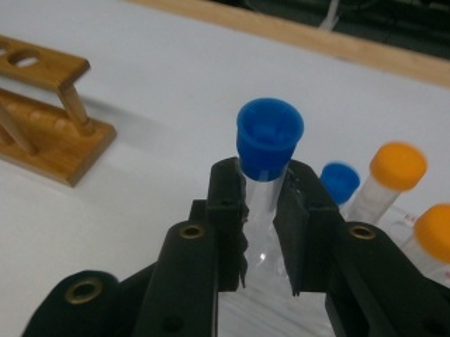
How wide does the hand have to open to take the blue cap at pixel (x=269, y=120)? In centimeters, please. 1.4
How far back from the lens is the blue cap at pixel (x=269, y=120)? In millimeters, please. 70
